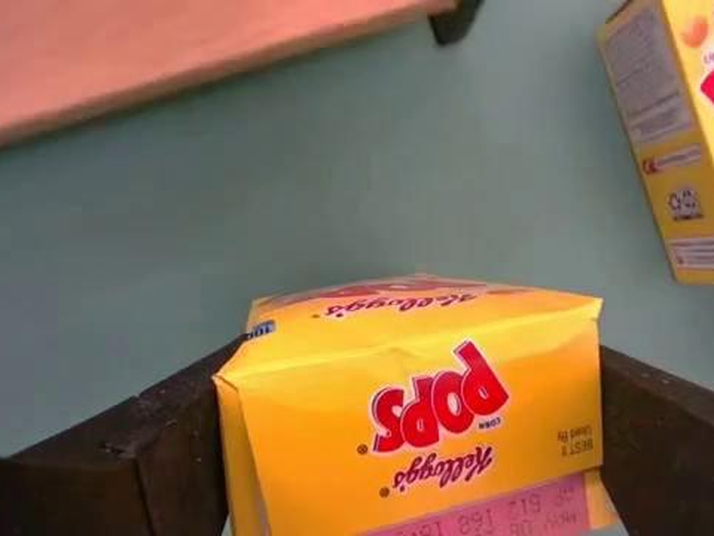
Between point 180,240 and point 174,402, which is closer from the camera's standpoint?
point 174,402

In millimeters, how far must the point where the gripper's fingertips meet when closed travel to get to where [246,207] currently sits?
128

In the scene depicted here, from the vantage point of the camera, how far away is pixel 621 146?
0.704 feet

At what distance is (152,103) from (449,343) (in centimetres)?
18.5

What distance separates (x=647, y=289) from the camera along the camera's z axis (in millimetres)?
216

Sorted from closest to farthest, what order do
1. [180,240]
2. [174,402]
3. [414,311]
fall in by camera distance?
[174,402], [414,311], [180,240]

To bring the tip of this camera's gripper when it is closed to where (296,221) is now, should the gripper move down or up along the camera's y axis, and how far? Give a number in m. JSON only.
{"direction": "up", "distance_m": 0.041}

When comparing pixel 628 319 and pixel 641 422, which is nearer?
pixel 641 422

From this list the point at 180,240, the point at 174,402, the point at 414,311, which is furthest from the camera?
the point at 180,240

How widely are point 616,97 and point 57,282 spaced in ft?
0.851

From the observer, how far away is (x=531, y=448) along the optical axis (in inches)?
3.25

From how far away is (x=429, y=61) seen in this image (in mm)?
212

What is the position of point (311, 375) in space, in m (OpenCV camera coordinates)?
(-0.007, 0.017, 0.076)

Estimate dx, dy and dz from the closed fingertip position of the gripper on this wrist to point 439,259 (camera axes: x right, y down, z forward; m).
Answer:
(0.023, -0.024, 0.104)

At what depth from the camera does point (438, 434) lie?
0.079m

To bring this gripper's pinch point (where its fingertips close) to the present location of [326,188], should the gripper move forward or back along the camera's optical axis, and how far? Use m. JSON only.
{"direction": "forward", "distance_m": 0.103}

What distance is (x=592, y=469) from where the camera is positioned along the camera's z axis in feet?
0.283

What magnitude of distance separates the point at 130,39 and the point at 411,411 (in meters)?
0.159

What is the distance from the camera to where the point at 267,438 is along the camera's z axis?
0.074 metres

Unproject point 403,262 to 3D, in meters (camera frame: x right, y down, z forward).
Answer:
(0.021, -0.002, 0.213)

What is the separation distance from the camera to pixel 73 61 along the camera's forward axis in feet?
0.541

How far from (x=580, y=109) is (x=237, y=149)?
0.154 meters

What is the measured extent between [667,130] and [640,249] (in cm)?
5.4

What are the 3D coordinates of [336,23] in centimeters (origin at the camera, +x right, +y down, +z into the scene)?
(-0.7, -8.5, 16.7)

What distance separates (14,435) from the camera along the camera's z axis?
21.0cm

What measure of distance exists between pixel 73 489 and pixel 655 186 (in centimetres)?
23.1

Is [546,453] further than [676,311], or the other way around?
[676,311]
